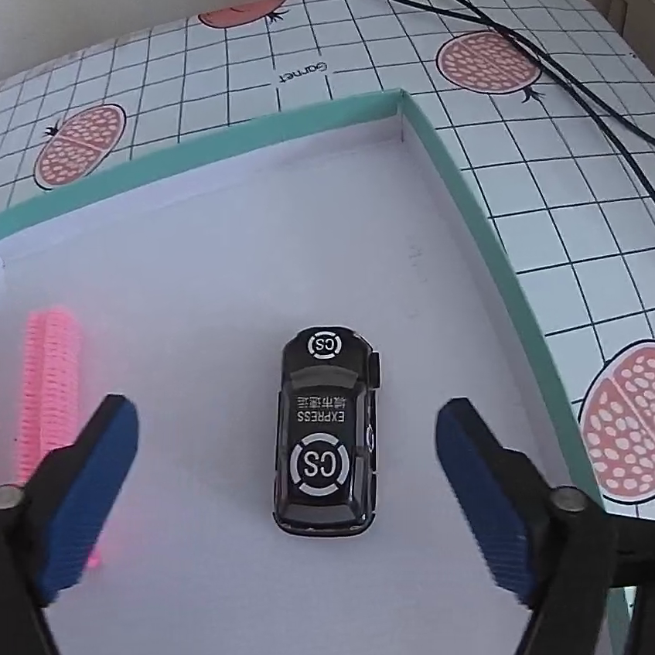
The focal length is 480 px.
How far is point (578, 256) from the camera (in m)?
0.18
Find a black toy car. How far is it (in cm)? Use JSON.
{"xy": [332, 371], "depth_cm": 15.3}
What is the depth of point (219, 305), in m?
0.20
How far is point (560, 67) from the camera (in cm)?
22.5
